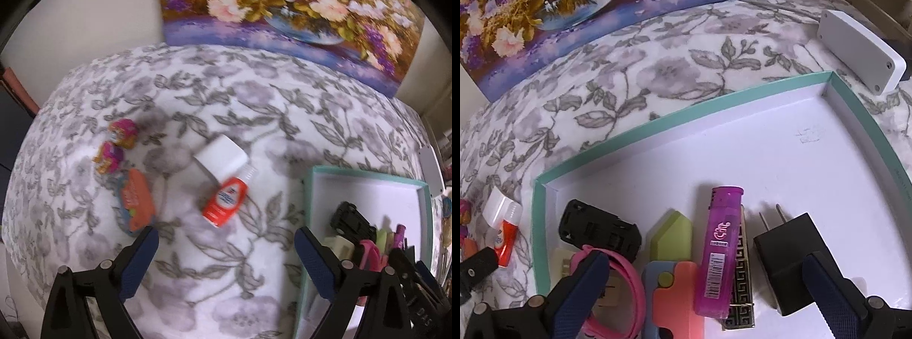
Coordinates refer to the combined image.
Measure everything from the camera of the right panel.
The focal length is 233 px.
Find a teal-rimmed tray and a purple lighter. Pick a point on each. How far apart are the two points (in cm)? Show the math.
Teal-rimmed tray: pixel (885, 159), depth ≈ 13.8 cm
Purple lighter: pixel (722, 250), depth ≈ 12.7 cm
Difference across the image ≈ 14.1 cm
Depth difference = 13.8 - 12.7 = 1.1 cm
Straight-line distance = √(difference across the image² + depth difference²) = √(14.1² + 1.1²) = 14.1 cm
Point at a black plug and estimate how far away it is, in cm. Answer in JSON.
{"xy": [791, 261], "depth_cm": 11.7}
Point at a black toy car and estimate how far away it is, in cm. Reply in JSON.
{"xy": [599, 233], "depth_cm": 14.7}
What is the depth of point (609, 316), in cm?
14.6
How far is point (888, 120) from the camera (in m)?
0.169
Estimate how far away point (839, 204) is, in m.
0.150
